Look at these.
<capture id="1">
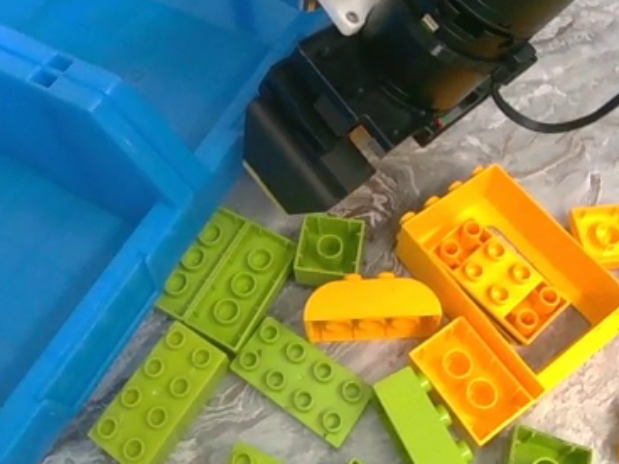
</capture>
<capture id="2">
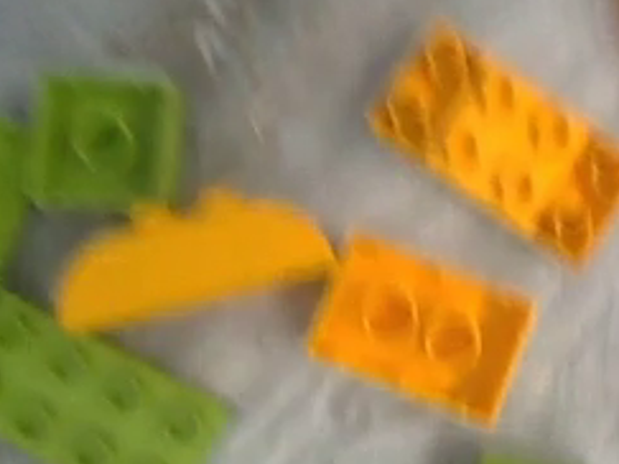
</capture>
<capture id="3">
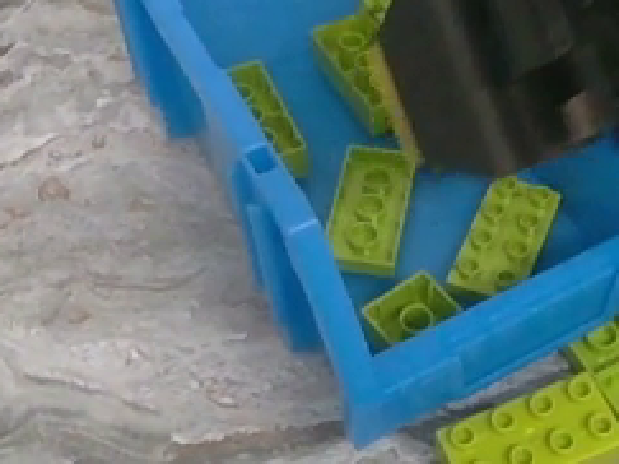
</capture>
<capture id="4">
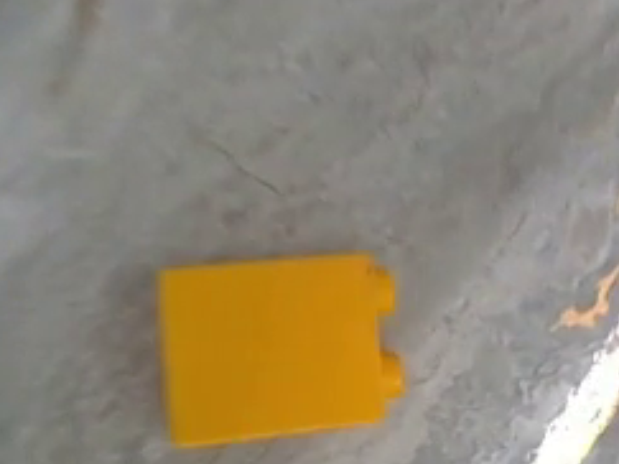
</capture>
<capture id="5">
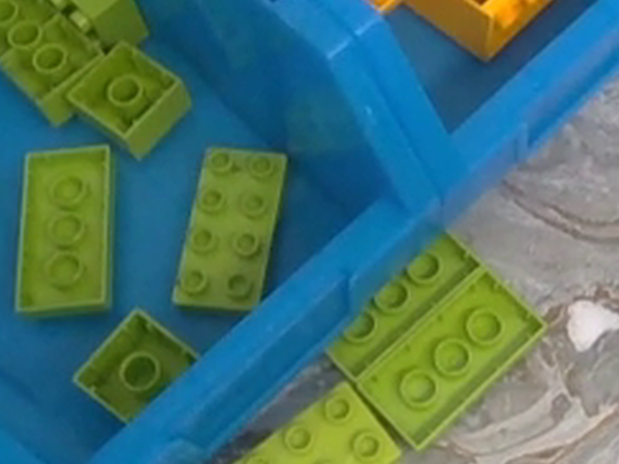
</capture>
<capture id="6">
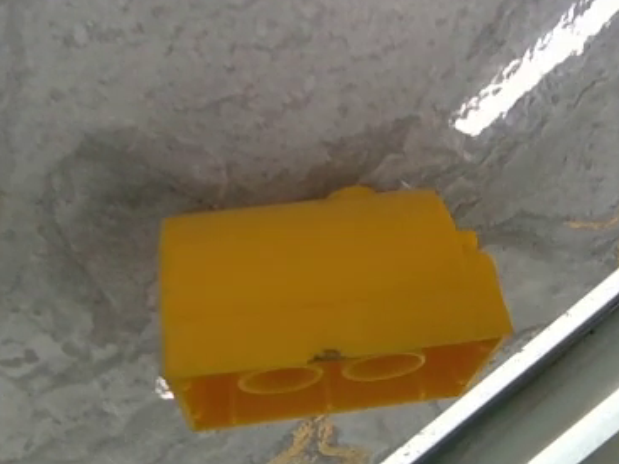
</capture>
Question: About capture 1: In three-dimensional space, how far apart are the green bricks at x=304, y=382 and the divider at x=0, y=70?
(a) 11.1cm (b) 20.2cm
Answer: b

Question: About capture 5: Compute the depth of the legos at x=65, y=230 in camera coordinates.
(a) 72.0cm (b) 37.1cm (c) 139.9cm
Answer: b

